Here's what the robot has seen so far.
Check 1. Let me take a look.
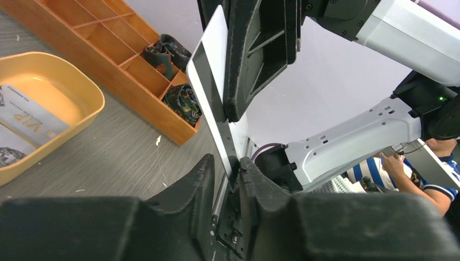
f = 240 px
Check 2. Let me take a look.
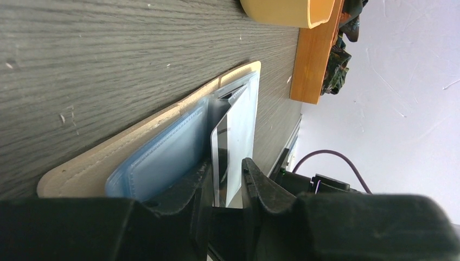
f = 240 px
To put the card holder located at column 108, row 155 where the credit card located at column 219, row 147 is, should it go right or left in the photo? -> Right
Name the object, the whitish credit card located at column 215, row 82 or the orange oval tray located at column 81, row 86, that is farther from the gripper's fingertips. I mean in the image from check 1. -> The orange oval tray
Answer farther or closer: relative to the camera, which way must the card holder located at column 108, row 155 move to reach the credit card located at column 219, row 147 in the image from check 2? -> Farther
